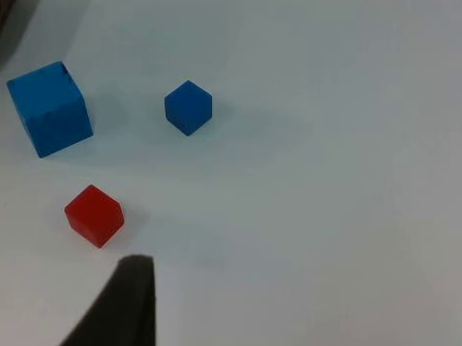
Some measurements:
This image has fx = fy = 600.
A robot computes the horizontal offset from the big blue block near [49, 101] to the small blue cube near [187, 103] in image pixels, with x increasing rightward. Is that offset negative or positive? Positive.
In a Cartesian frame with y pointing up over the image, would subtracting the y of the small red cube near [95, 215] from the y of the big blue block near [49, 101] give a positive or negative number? Positive.
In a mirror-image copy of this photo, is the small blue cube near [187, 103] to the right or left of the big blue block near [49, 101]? Left.
